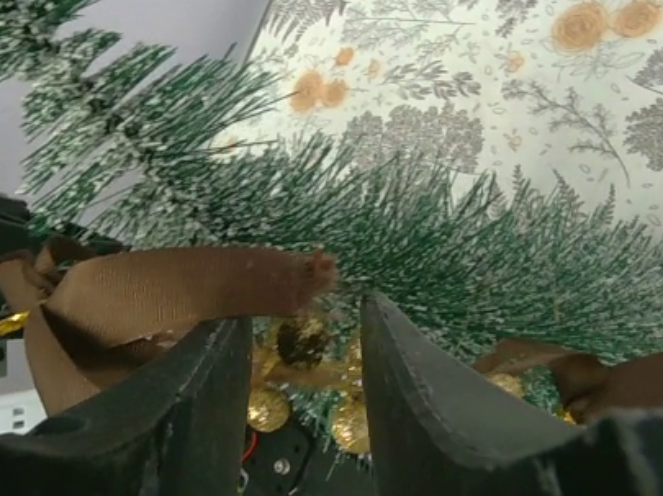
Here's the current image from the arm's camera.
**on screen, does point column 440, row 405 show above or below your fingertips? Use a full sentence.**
Point column 440, row 405 appears below the fingertips in the image.

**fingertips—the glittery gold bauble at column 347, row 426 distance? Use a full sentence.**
The glittery gold bauble at column 347, row 426 is located 2.0 inches from the end effector's fingertips.

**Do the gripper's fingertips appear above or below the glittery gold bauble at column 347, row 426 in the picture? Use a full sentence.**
In the picture, the gripper's fingertips are above the glittery gold bauble at column 347, row 426.

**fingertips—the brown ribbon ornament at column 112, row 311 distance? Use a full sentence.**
The brown ribbon ornament at column 112, row 311 is located 1.7 inches from the end effector's fingertips.

